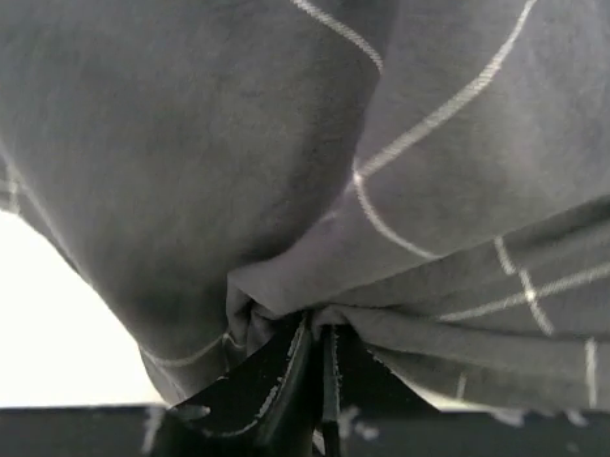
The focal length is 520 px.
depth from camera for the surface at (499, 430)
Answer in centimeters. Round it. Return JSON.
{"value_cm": 3}
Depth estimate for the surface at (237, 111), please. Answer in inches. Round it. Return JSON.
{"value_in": 5}
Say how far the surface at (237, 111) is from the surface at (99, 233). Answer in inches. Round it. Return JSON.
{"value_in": 2}
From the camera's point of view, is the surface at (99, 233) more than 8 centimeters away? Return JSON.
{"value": true}
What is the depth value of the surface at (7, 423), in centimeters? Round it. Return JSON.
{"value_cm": 3}
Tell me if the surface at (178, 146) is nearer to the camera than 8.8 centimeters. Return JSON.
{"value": false}
